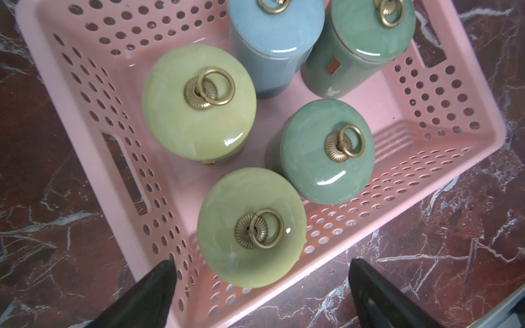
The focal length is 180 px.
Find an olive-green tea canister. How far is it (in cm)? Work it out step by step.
Position in the image: (199, 100)
Endpoints: (144, 84), (253, 120)
Span in the image = sqrt((253 - 144)**2 + (120 - 84)**2) = 115 px
True span ~ 7.8 cm
Distance from the camera = focal length * true span / span in the image = 180 * 7.8 / 115 = 12.2 cm
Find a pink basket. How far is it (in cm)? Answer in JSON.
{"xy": [95, 51], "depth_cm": 17.3}
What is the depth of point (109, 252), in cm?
19.5
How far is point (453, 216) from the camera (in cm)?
26.1
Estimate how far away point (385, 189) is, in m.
0.193
